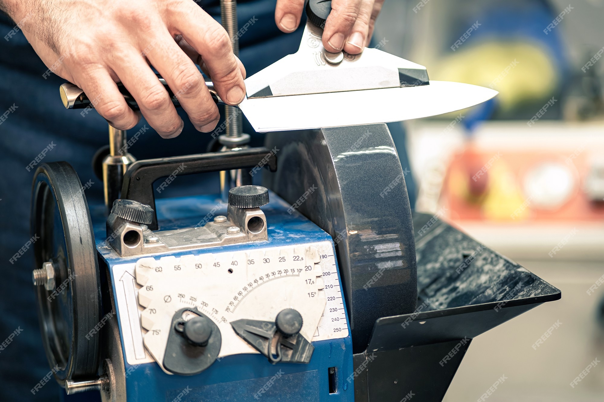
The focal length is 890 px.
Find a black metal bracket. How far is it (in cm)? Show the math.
Location: (187, 166)
Edge pixels: (122, 186), (273, 153)
Apparent size = √((273 − 122)² + (186 − 153)²) = 155 px
Real size ≈ 13.3 cm
Depth = focal length × real size / apparent size = 890 × 13.3 / 155 = 76.4 cm
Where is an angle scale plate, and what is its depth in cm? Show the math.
Location: (236, 294)
Edge pixels: (119, 301), (338, 285)
Apparent size = √((338 − 119)² + (301 − 285)²) = 220 px
Real size ≈ 16.7 cm
Depth = focal length × real size / apparent size = 890 × 16.7 / 220 = 67.6 cm
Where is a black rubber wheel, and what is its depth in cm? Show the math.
Location: (70, 272)
Edge pixels: (57, 162), (75, 377)
Apparent size = √((75 − 57)² + (377 − 162)²) = 216 px
Real size ≈ 17.0 cm
Depth = focal length × real size / apparent size = 890 × 17.0 / 216 = 70.0 cm
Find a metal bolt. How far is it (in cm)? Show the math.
Location: (86, 385)
Edge pixels: (65, 388), (108, 381)
Apparent size = √((108 − 65)² + (388 − 381)²) = 44 px
Real size ≈ 3.4 cm
Depth = focal length × real size / apparent size = 890 × 3.4 / 44 = 68.8 cm
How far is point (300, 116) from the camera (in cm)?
70.2
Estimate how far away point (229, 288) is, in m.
0.67
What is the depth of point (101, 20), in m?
0.69
